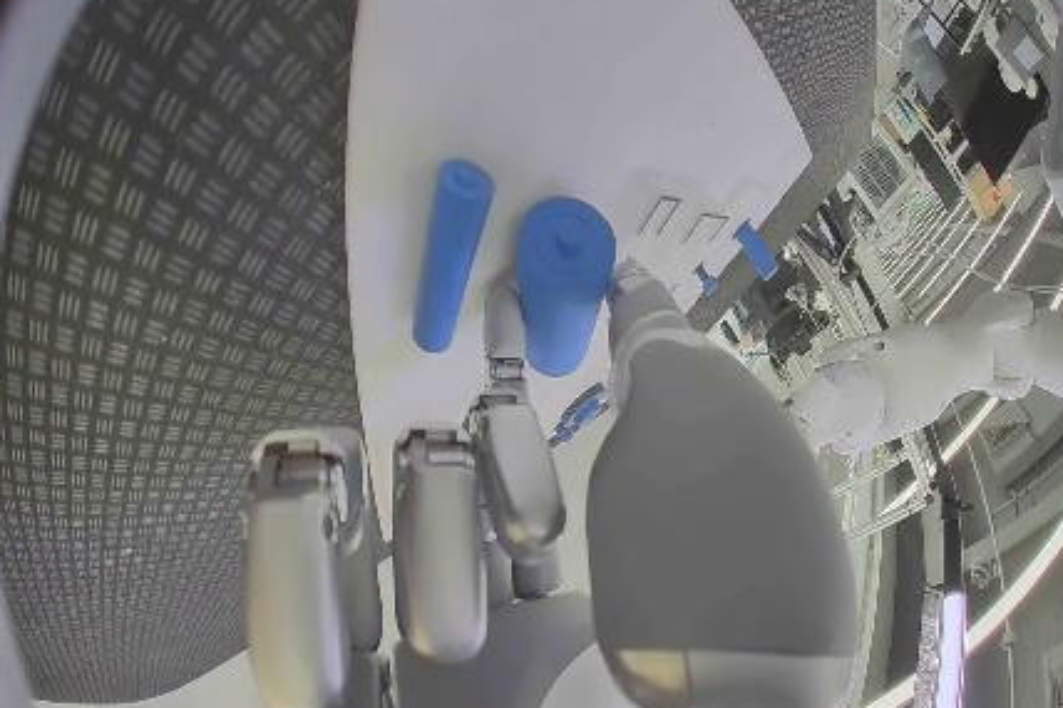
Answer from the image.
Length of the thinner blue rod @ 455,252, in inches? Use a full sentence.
The object referred to as the thinner blue rod @ 455,252 is roughly 1.9 in long.
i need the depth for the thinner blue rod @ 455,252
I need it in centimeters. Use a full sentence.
Looking through the camera, the thinner blue rod @ 455,252 is about 7.9 cm away.
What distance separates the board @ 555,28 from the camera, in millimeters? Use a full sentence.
The board @ 555,28 appears at a camera distance of 62 mm.
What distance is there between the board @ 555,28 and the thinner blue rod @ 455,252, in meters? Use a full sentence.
The Euclidean distance from the board @ 555,28 to the thinner blue rod @ 455,252 measures 0.052 m.
